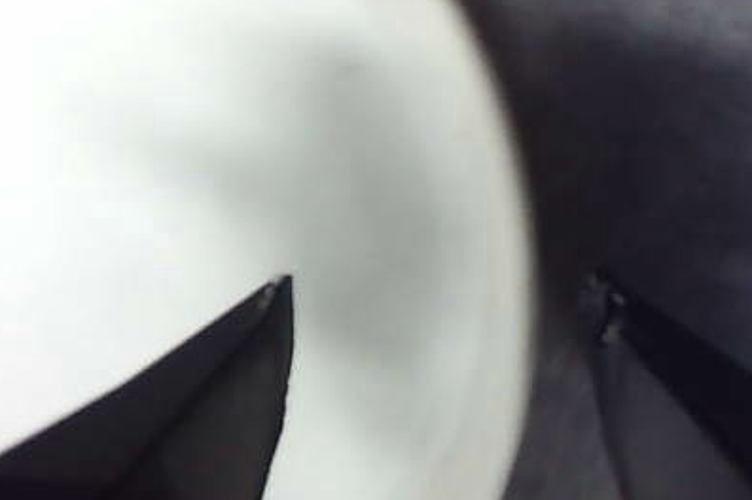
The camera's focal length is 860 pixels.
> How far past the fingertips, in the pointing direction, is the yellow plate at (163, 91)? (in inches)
The yellow plate at (163, 91): 2.8 in.
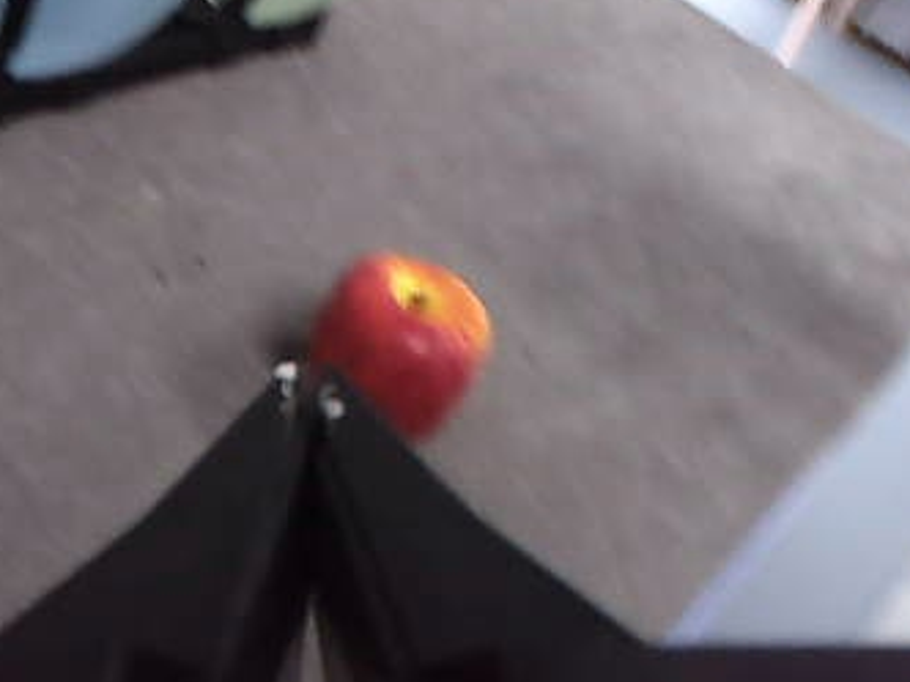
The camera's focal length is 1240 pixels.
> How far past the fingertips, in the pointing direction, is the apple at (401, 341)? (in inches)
The apple at (401, 341): 12.3 in.
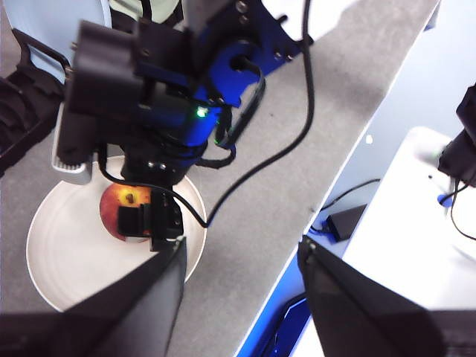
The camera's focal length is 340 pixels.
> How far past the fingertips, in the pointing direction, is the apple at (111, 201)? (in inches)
The apple at (111, 201): 7.7 in.
